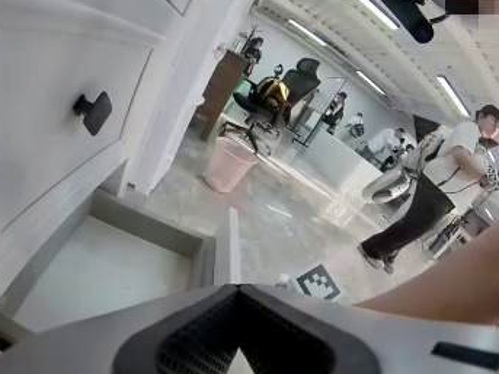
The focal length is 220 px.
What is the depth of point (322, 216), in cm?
195.3
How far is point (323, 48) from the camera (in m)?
5.415
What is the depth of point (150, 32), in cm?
18.5
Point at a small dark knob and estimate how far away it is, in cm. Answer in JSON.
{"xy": [95, 111], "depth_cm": 14.5}
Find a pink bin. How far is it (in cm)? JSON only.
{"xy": [230, 160], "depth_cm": 121.9}
